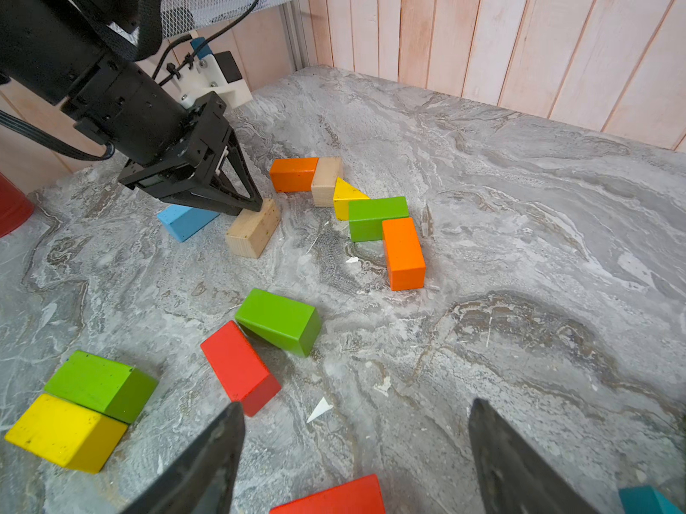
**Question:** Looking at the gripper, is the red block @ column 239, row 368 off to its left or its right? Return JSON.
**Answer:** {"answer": "left"}

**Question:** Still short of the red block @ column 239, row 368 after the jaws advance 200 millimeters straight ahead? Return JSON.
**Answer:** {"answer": false}

